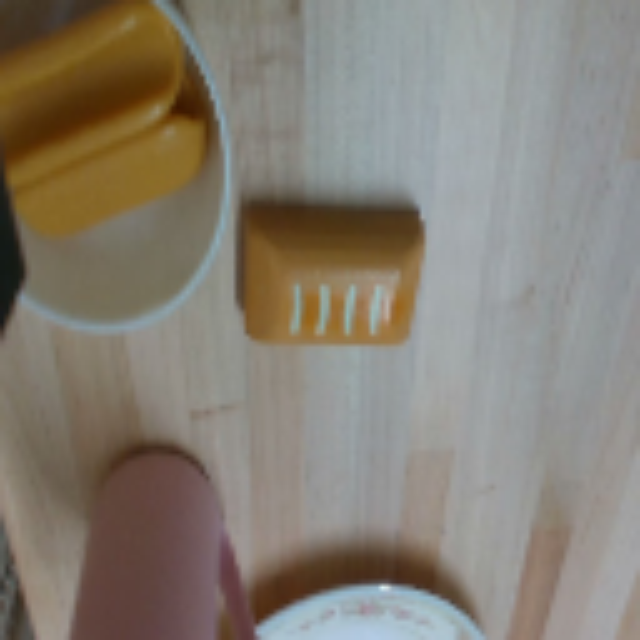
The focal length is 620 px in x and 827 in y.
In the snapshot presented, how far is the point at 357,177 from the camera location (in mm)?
311

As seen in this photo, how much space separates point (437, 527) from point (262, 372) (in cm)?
16.4

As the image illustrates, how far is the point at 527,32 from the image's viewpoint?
0.942 ft

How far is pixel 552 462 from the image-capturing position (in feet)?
1.38

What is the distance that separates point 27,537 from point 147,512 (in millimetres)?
111

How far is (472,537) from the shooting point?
0.45 metres

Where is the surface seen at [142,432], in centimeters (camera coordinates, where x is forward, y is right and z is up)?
(37.1, -10.7, -5.1)

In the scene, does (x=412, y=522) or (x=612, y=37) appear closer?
(x=612, y=37)

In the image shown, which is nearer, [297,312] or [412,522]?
[297,312]

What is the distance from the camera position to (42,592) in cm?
42.5

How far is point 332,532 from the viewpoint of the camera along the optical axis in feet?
1.41

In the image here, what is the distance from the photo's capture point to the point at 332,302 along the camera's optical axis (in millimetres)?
317

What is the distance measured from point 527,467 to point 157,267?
0.26 meters

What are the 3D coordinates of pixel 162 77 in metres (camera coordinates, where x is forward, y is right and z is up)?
(0.267, -0.068, 0.078)

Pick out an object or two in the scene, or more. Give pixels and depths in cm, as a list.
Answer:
- bread (332, 272): 31.0 cm

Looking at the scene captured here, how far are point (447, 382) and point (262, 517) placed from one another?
142 millimetres

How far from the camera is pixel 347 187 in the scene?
313mm
